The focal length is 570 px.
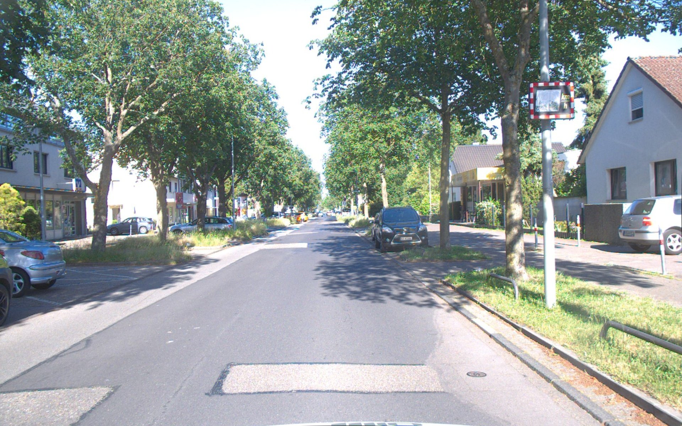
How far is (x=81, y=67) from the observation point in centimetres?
2054

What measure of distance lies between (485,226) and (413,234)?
13474mm

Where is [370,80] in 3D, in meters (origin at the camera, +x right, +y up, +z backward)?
(0.75, 3.80, -17.75)

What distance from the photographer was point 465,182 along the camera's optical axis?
40660mm

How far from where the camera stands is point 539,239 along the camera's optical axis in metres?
21.8

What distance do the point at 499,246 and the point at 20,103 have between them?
18.0 metres

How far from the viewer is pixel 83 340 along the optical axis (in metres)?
7.27

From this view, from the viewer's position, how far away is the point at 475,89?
17.3 m

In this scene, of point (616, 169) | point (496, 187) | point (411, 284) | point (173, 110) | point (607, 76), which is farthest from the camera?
point (496, 187)

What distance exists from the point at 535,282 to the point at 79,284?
1054 cm

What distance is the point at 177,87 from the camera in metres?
21.7

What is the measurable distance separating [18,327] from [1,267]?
959 millimetres

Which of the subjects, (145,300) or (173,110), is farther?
(173,110)

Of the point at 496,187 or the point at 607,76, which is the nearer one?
the point at 607,76

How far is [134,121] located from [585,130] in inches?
866

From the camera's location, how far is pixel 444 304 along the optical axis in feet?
31.8

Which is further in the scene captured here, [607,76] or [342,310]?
[607,76]

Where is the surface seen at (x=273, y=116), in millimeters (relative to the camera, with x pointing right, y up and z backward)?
(-5459, 6648, -42857)

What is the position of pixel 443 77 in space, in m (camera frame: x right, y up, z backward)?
(2.58, 3.33, -15.19)

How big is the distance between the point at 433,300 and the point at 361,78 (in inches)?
430

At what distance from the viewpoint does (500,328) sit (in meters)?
7.41

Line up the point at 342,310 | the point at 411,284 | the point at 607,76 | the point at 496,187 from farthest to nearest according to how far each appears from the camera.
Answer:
the point at 496,187 → the point at 607,76 → the point at 411,284 → the point at 342,310

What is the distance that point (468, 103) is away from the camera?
17.4 m
